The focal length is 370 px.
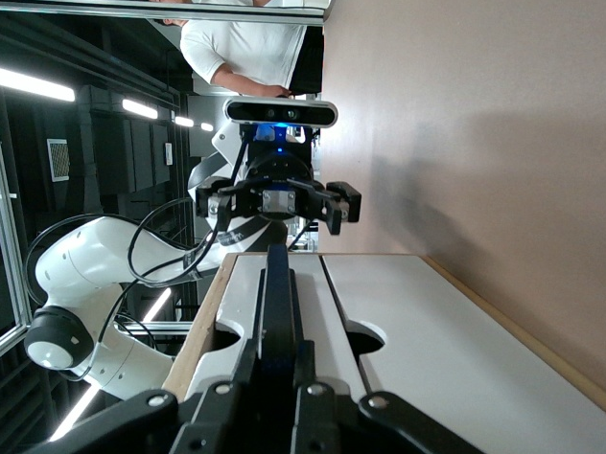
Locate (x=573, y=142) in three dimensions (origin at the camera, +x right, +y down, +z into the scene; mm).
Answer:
(143, -45, 193)

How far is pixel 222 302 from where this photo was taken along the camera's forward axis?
252 millimetres

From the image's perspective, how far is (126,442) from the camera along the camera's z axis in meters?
0.10

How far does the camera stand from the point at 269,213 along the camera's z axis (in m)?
0.39

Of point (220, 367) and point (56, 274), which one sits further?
point (56, 274)

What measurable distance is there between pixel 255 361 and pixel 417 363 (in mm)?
89

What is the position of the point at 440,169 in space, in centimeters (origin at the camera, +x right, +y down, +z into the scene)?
(13.2, -5.6, 35.5)

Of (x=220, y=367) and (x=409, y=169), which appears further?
(x=409, y=169)

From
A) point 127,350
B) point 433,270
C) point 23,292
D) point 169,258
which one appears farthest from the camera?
point 23,292

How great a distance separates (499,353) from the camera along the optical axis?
0.19m

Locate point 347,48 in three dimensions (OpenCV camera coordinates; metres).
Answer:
(0.100, -0.400, 0.826)

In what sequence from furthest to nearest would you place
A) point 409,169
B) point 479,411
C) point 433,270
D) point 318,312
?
point 409,169 → point 433,270 → point 318,312 → point 479,411

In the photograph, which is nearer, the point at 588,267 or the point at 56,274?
the point at 588,267

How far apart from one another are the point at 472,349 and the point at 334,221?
160mm

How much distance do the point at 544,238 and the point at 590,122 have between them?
6.7 cm

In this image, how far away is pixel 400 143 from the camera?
18.48 inches

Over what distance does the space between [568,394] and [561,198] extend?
0.10 m

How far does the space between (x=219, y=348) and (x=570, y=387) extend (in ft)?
0.58

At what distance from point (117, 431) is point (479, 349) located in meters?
0.18

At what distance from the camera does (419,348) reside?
0.20 m

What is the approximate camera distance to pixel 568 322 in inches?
7.70

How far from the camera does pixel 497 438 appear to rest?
0.451ft

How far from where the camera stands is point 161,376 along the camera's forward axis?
2.291ft
